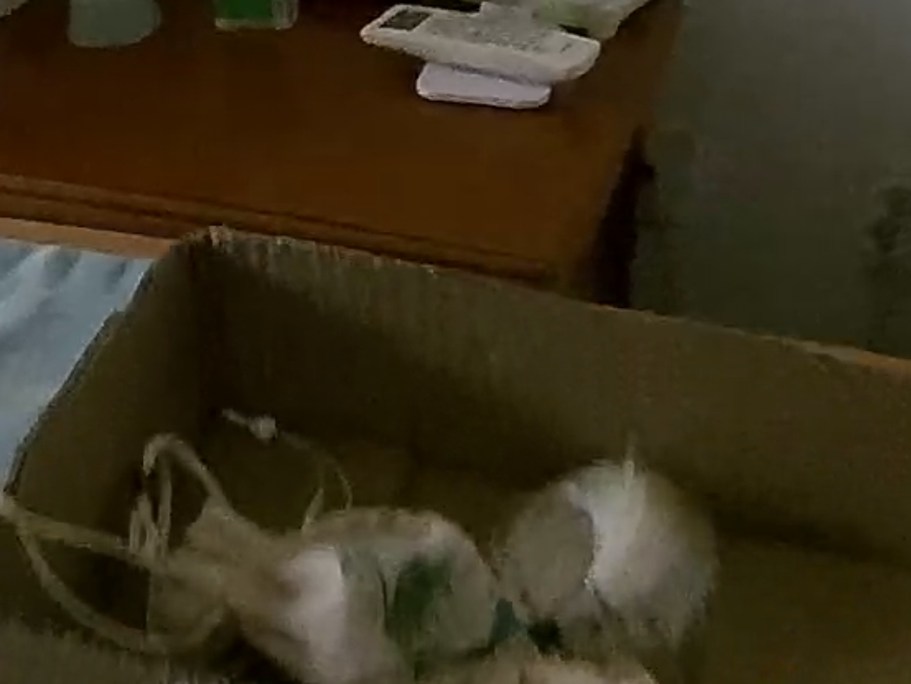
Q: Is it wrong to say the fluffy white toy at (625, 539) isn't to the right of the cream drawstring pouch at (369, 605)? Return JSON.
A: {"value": "yes"}
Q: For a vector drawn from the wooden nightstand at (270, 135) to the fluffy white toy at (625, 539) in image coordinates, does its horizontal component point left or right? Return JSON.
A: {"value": "right"}
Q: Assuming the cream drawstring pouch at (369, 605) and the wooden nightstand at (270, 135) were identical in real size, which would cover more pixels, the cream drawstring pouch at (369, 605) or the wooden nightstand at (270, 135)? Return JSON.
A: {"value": "the cream drawstring pouch"}
